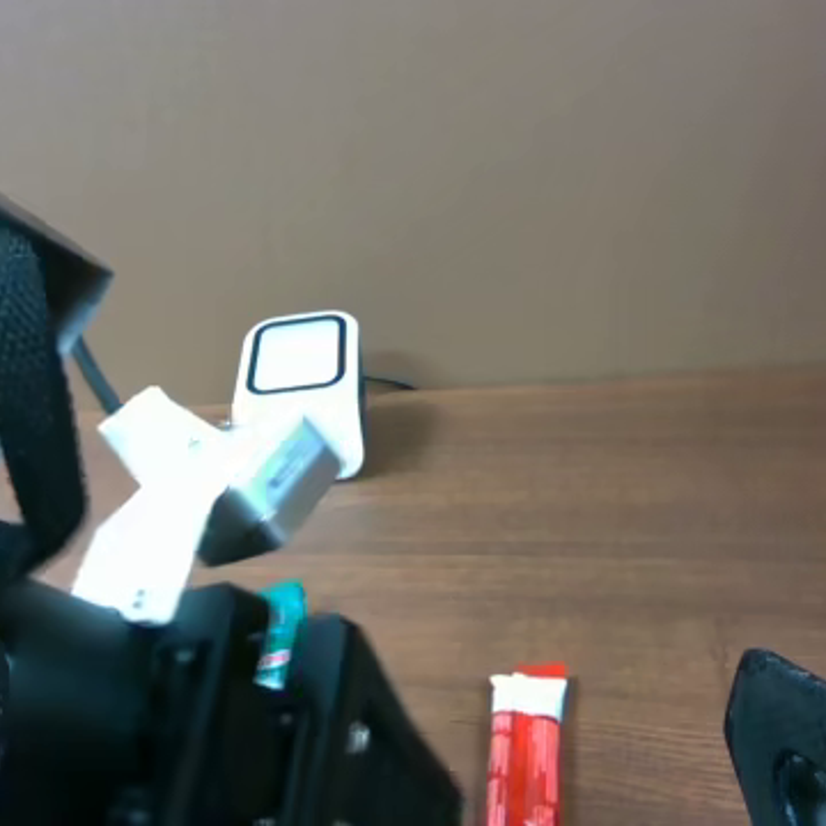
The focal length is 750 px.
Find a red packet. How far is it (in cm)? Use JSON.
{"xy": [526, 689], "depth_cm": 31.4}
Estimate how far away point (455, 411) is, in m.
0.59
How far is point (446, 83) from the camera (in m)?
0.53
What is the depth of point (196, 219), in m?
0.61
